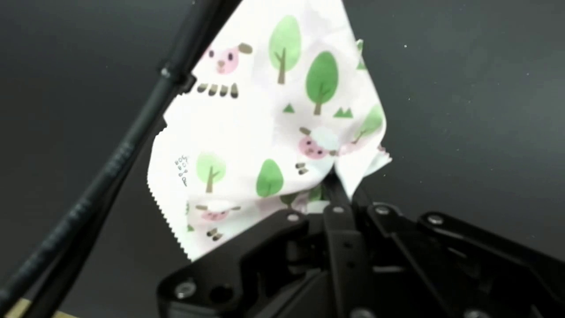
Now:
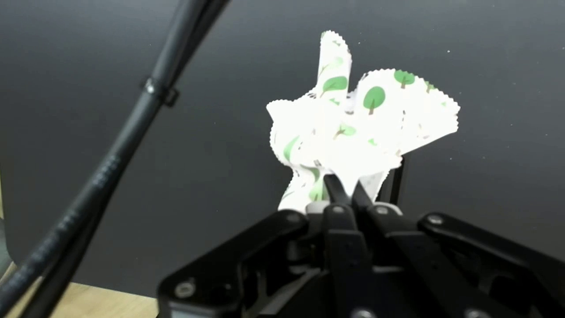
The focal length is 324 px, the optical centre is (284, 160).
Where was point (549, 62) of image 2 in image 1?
[509, 86]
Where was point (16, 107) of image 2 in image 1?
out of view
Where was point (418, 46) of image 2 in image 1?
[372, 32]
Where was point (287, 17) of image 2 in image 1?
out of view
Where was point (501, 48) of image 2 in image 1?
[462, 58]
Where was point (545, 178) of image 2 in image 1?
[481, 219]
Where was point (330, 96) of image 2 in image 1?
moved
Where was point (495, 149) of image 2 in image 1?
[435, 174]
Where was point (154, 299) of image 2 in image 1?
on the gripper
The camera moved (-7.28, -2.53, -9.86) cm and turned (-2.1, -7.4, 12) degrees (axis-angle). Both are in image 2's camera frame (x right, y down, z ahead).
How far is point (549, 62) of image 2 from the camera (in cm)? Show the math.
In image 1: (509, 86)
Lens distortion: small
Without the rotation = (509, 86) rotated by (2.1, 7.4, -12) degrees = (556, 10)
Disparity in y = 10 - 62 = -52 px
Pixels from centre = 10 - 160 = -150 px
Depth = (focal length * move down - pixels from centre * move ahead) / disparity = (324 * (-2.53) - (-150) * (-9.86)) / (-52) = (-819.72 - 1479) / (-52) = -2298.72 / (-52) = 44.2 cm
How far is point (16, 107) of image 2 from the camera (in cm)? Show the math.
In image 1: out of view, so can't triangulate
Depth: about 53.4 cm
